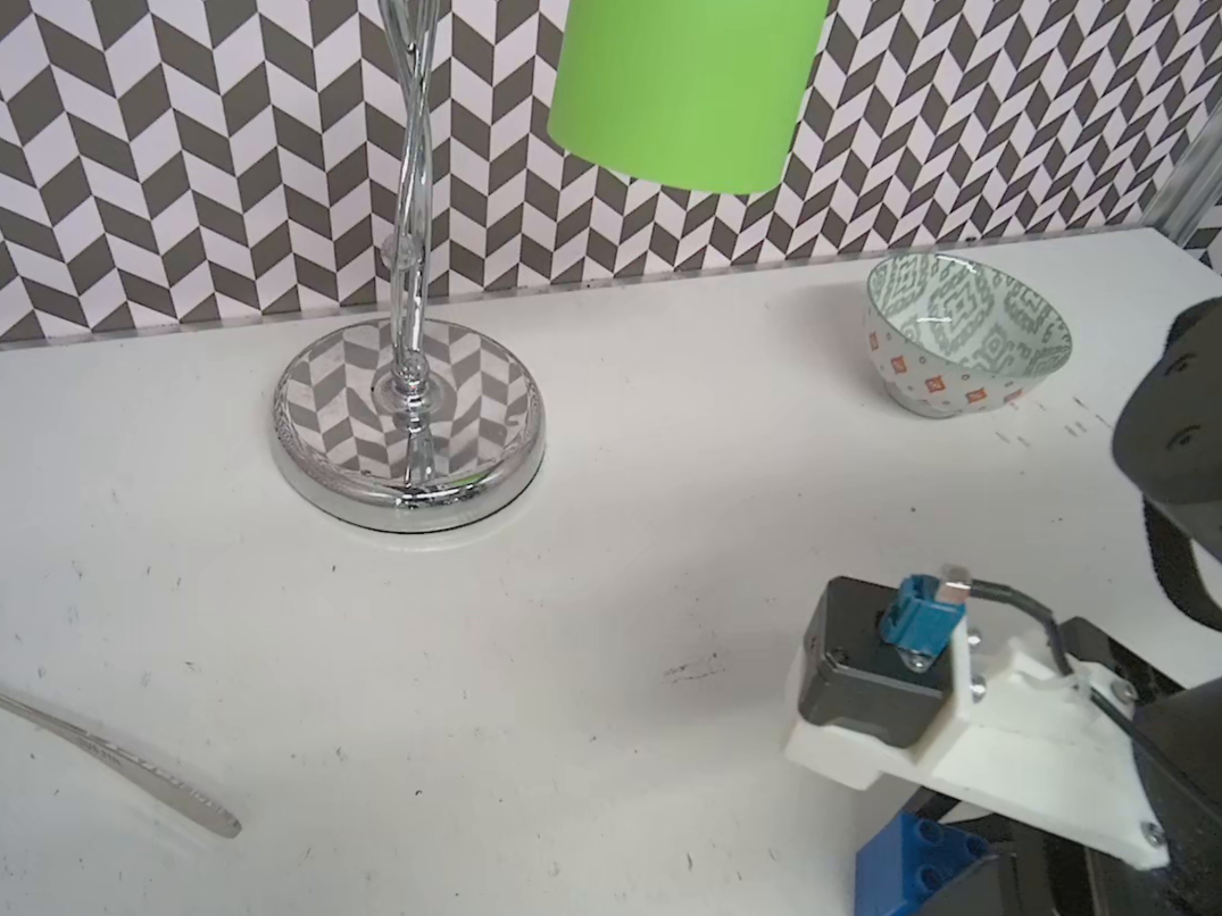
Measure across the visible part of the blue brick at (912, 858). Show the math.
True size ≈ 4.4 cm
Edges: (854, 910), (949, 827)
Size in the image = √((949 - 854)² + (910 - 827)²) = 126 px
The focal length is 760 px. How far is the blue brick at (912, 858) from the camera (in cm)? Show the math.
Depth = focal length · true size / size in the image = 760 · 4.4 / 126 = 26.5 cm
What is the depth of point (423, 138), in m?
0.32
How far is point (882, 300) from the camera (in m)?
0.46
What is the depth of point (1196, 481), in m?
0.15
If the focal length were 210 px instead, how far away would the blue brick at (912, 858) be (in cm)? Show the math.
Depth = focal length · true size / size in the image = 210 · 4.4 / 126 = 7.3 cm
